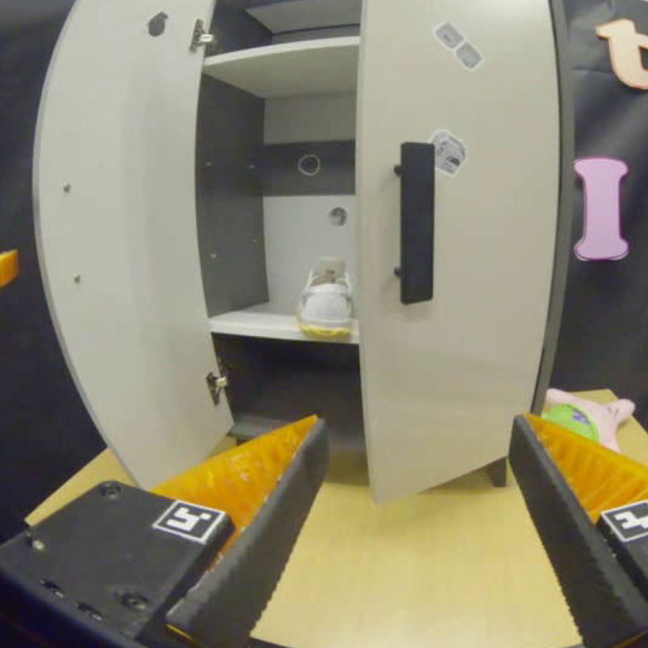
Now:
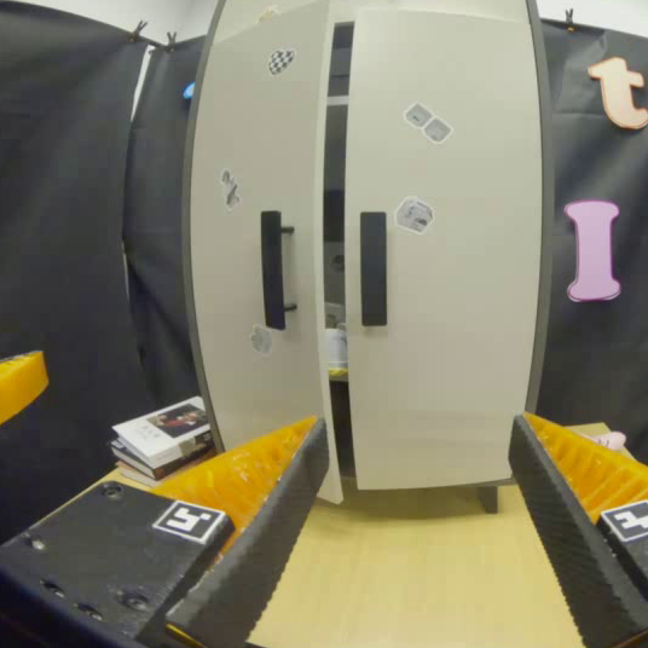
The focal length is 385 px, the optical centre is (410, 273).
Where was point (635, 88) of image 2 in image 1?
[643, 50]
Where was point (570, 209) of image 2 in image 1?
[578, 165]
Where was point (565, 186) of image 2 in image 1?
[577, 141]
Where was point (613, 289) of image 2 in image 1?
[621, 249]
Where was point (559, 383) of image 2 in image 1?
[572, 343]
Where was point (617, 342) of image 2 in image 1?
[625, 304]
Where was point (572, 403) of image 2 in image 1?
[582, 363]
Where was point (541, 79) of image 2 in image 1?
[556, 27]
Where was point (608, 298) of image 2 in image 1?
[616, 258]
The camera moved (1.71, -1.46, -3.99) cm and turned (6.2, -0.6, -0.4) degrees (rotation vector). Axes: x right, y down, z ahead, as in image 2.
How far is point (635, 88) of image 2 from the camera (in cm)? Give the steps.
Match in image 1: (643, 50)
Lens distortion: too large to triangulate
Estimated depth ≈ 89.4 cm
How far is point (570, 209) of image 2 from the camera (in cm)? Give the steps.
Match in image 1: (578, 165)
Lens distortion: too large to triangulate
Estimated depth ≈ 97.4 cm
